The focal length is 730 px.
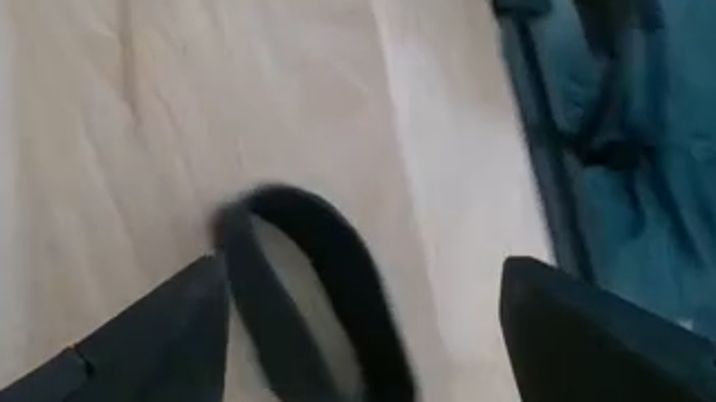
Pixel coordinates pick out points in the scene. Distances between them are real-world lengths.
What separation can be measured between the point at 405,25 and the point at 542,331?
0.394 feet

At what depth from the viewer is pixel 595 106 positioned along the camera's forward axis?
0.215m

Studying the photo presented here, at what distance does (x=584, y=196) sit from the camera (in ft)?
0.710

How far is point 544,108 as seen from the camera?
217mm

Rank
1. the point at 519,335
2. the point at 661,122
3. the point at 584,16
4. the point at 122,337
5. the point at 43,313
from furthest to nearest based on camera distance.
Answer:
the point at 661,122
the point at 584,16
the point at 43,313
the point at 519,335
the point at 122,337

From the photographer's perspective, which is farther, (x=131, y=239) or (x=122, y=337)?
(x=131, y=239)

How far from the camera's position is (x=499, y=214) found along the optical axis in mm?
197

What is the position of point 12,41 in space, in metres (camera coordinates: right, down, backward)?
(-0.070, -0.032, -0.140)

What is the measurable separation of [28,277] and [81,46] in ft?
0.162

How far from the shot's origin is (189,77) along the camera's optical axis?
0.159m

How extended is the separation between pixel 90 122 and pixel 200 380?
78 mm

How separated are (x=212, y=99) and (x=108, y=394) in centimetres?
10.5

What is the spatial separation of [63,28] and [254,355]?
0.260ft

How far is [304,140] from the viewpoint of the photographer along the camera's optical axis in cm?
17.1

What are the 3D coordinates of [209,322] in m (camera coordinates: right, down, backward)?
(-0.018, 0.015, -0.089)

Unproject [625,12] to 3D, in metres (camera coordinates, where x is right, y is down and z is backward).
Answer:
(0.072, -0.051, -0.199)

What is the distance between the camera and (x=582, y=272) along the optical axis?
8.19 inches

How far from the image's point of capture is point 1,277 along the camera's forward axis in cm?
12.9

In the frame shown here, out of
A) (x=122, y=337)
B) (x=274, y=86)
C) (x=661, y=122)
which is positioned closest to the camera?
(x=122, y=337)

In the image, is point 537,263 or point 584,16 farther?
point 584,16

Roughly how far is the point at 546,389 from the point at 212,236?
82mm

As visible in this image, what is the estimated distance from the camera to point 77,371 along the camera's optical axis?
0.068 meters

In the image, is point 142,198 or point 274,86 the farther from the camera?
point 274,86
